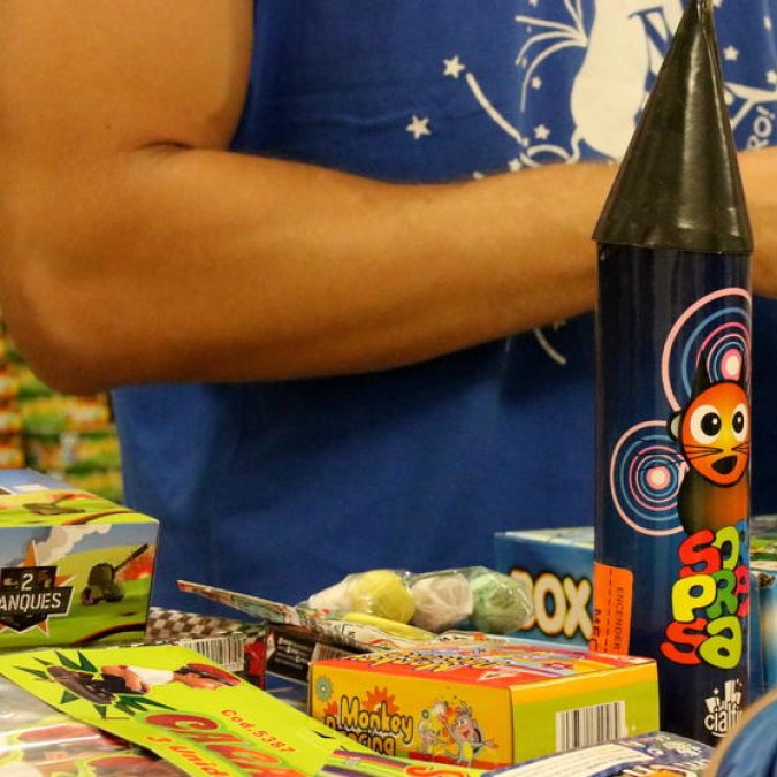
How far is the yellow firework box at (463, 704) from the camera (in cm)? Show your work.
Opposite edges: (308, 702), (660, 702)
Physical span: about 15.0 cm
Apparent span = 660 - 308 = 352 px
Focal length: about 3450 px
Depth = focal length * physical span / apparent span = 3450 * 15.0 / 352 = 147.0 cm
